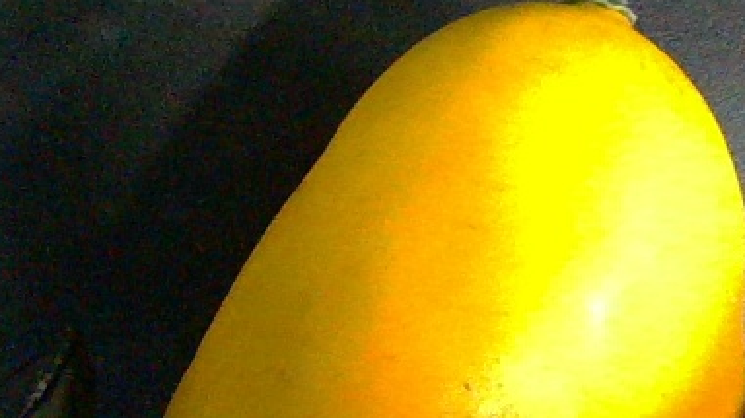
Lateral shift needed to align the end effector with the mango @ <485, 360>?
0.6 centimeters right
